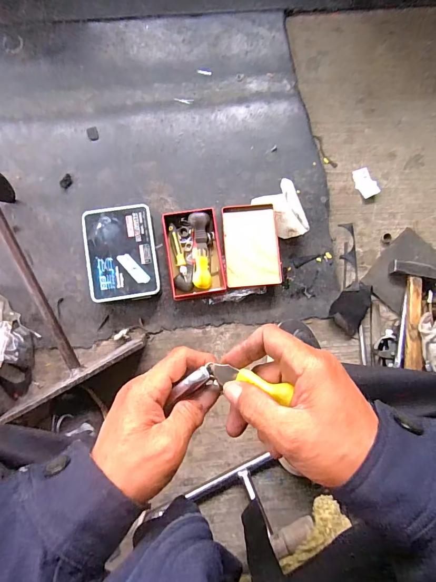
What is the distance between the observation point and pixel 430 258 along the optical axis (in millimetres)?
678

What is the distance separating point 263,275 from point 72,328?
349 mm

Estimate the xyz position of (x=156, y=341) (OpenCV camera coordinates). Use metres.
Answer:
(-0.111, 0.090, 0.629)

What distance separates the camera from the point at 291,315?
2.144ft

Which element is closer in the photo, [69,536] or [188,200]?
[69,536]

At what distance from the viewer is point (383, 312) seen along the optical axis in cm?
65.8

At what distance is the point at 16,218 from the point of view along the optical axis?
617 millimetres

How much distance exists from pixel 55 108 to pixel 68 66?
83mm

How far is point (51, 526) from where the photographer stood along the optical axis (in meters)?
0.223

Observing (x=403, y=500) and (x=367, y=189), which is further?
(x=367, y=189)

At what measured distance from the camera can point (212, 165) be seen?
0.660 meters

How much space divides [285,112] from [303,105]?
0.038m

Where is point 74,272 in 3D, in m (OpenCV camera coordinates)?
(-0.256, -0.032, 0.626)

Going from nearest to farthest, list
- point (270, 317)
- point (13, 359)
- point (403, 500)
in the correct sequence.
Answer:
point (403, 500) < point (13, 359) < point (270, 317)

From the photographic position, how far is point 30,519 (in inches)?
8.95

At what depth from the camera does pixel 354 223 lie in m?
0.677

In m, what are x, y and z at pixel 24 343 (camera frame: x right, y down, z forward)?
(-0.322, 0.088, 0.584)

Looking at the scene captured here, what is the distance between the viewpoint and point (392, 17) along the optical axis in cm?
66.1

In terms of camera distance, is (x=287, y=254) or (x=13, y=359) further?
(x=287, y=254)

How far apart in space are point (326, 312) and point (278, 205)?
218mm

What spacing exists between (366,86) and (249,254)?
1.326ft

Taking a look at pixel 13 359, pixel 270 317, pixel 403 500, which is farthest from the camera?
pixel 270 317

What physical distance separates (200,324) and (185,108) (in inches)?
16.01
